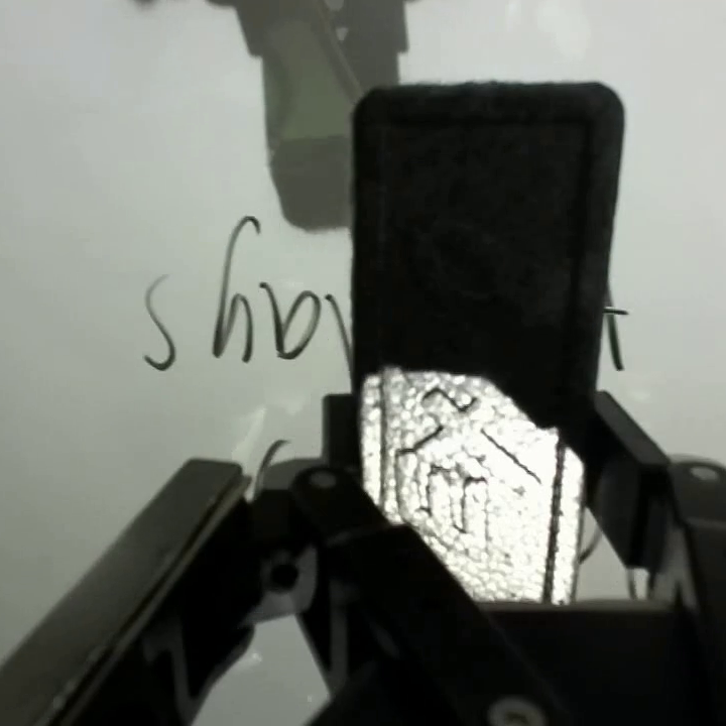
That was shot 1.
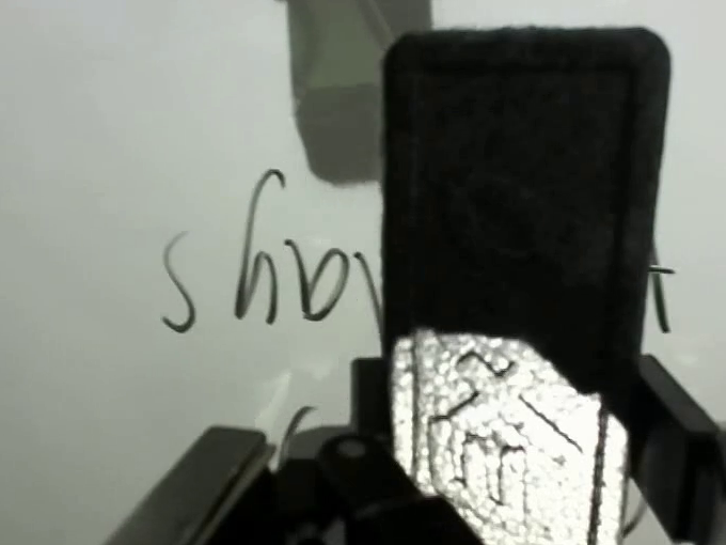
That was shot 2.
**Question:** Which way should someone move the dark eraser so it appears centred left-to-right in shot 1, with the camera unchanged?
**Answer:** left

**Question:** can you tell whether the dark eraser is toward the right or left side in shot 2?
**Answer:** right

